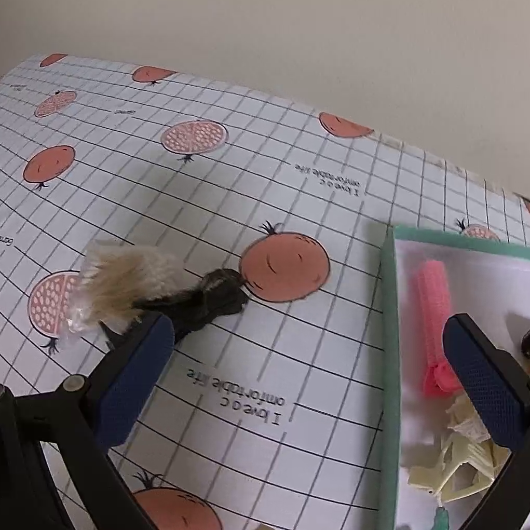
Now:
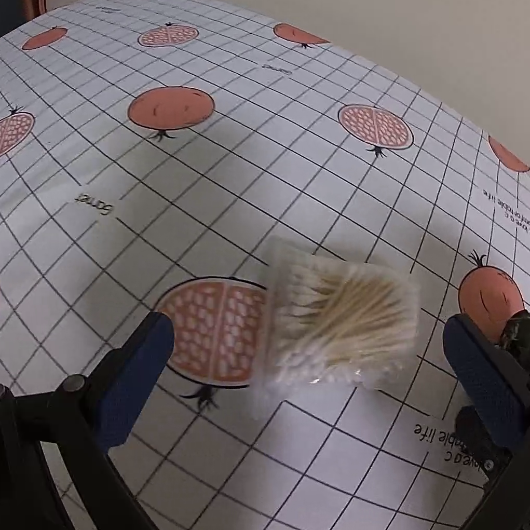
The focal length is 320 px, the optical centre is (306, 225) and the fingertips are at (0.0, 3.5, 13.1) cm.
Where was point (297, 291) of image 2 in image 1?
[86, 270]
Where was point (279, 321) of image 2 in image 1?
[79, 289]
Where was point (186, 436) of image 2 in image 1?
[43, 372]
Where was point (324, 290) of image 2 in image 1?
[102, 266]
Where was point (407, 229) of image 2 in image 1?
[197, 215]
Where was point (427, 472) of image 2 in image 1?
[203, 412]
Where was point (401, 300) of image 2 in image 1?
[145, 265]
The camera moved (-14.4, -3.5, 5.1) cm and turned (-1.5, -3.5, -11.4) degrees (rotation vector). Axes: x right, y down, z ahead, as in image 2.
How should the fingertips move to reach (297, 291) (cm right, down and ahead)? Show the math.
Match in image 1: (86, 270)
Lens distortion: too large to triangulate
Depth by eye ~ 14.9 cm
Right of the camera = (x - centre x) * depth / focal length = (297 - 306) * 14.9 / 320 = -0.4 cm
Down from the camera = (y - centre y) * depth / focal length = (291 - 225) * 14.9 / 320 = 3.1 cm
Offset = (right, down, depth) - fingertips = (-0.4, 3.1, 14.9) - (0.0, 3.5, 13.1) = (-0.4, -0.4, 1.8) cm
Between the fingers? no
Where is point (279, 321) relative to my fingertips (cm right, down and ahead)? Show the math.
Match in image 1: (79, 289)
Lens distortion: too large to triangulate
Depth by eye ~ 14.4 cm
Right of the camera ~ -1.3 cm
Down from the camera ~ 4.5 cm
Offset = (right, down, depth) - fingertips = (-1.3, 4.5, 14.4) - (0.0, 3.5, 13.1) = (-1.3, 1.0, 1.3) cm
Between the fingers? maybe
